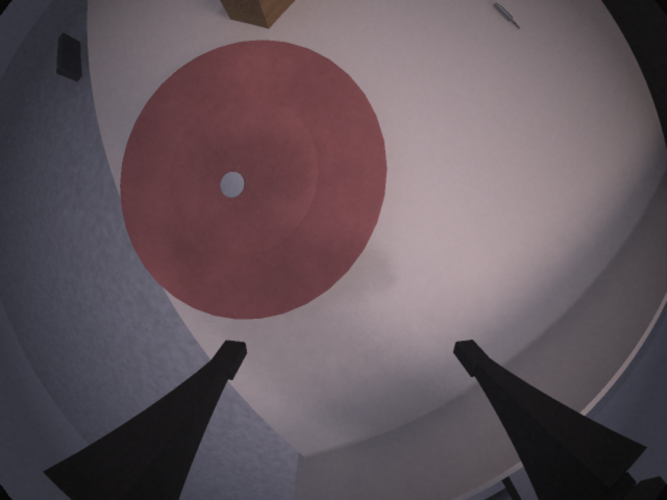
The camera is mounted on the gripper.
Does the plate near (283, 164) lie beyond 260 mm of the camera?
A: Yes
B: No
B
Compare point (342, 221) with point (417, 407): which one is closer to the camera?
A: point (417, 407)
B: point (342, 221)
B
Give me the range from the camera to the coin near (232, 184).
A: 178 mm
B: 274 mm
A
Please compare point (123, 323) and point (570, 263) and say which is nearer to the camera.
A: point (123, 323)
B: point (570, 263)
B
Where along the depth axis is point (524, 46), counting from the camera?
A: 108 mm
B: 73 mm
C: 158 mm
C
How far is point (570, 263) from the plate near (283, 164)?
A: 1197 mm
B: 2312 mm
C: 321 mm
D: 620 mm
C
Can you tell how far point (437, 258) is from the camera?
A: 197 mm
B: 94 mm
A
